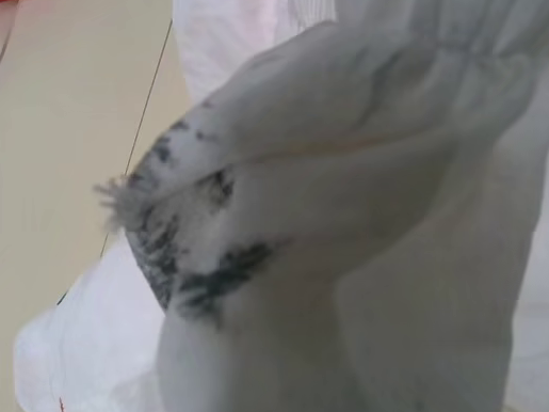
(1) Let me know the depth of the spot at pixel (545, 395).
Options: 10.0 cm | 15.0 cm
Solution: 15.0 cm
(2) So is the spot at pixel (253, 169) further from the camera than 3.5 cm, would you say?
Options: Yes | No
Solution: Yes
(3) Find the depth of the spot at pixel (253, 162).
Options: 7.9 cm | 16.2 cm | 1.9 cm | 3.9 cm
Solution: 7.9 cm
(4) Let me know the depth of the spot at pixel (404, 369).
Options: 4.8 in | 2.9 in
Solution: 2.9 in
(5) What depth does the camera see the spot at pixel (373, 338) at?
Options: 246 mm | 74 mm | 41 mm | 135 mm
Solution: 74 mm
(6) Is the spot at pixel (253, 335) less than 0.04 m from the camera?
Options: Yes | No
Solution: No
